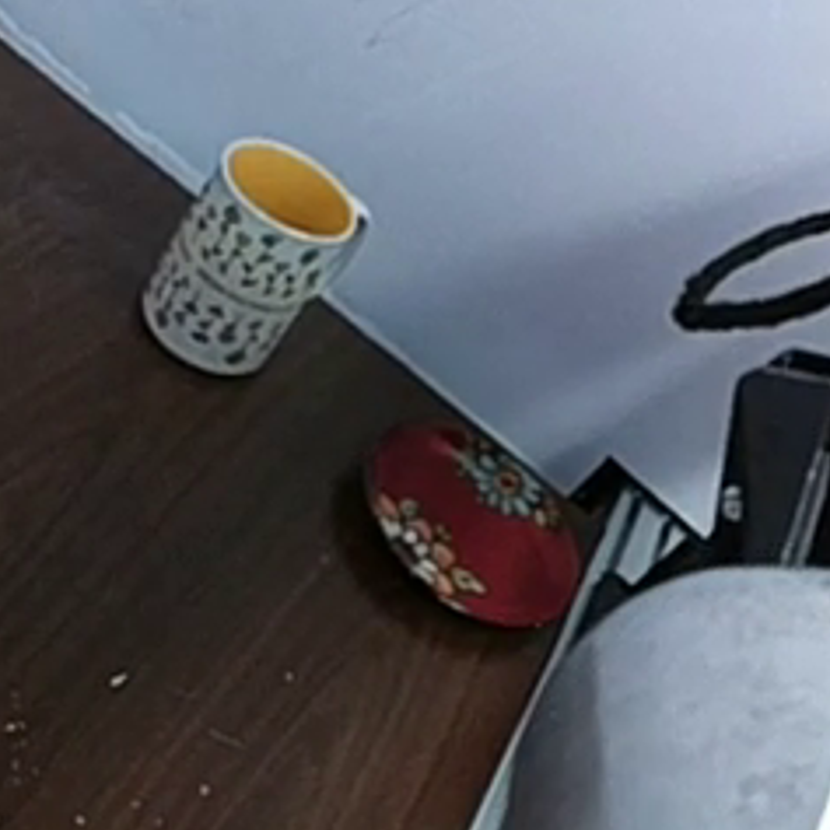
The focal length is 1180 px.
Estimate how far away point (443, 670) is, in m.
0.646
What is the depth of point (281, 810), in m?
0.523
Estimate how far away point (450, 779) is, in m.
0.596
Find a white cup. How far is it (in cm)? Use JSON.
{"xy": [271, 229], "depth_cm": 62.4}
